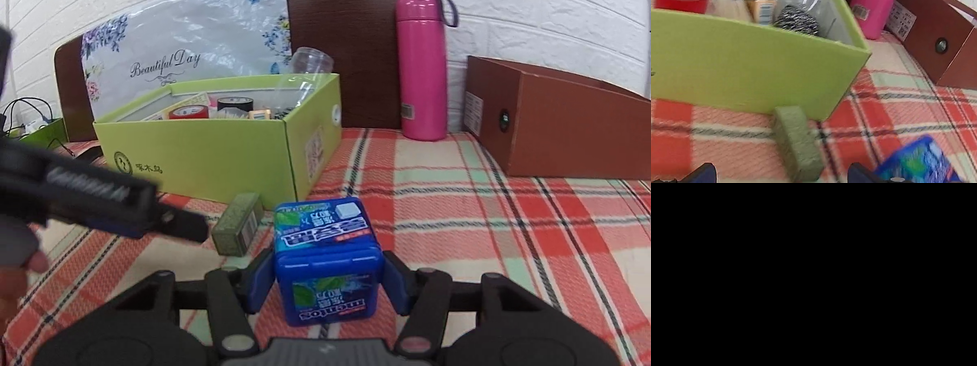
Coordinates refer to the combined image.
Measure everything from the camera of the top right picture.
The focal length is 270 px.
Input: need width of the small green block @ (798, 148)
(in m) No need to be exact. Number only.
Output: 0.03
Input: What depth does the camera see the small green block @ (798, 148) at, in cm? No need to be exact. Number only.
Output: 19
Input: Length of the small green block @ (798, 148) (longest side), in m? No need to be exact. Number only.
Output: 0.06
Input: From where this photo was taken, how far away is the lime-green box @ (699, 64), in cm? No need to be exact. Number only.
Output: 18
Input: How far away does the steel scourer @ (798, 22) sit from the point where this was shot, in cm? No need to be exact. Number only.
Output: 25
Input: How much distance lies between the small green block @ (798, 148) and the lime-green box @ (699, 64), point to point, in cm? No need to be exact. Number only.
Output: 9
